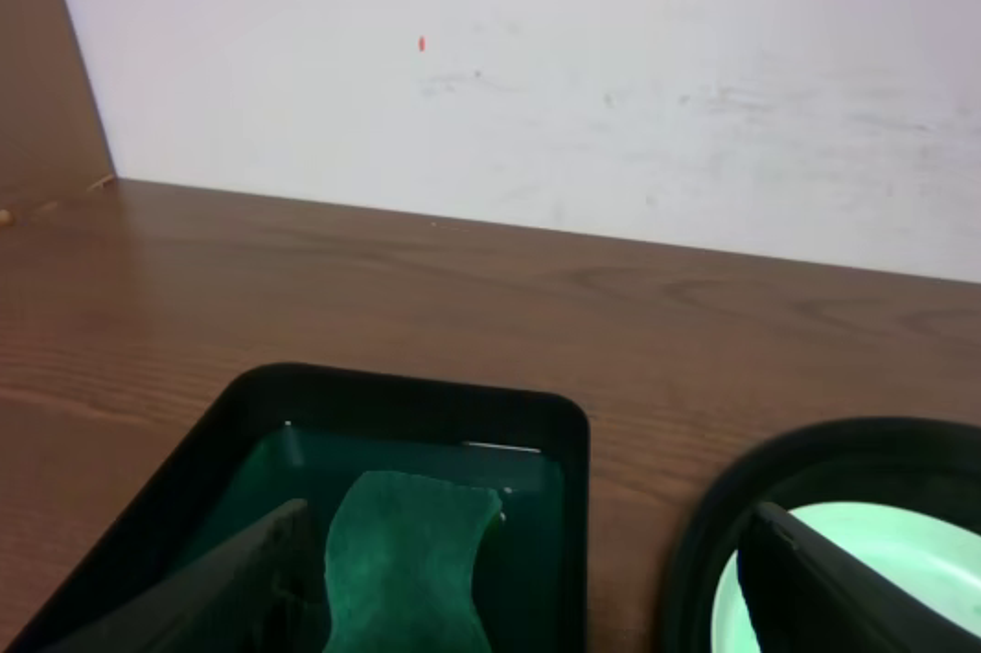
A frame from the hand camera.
> From the tips of the fingers, how far is it to the green sponge seen at <405, 561> in m?
0.165 meters
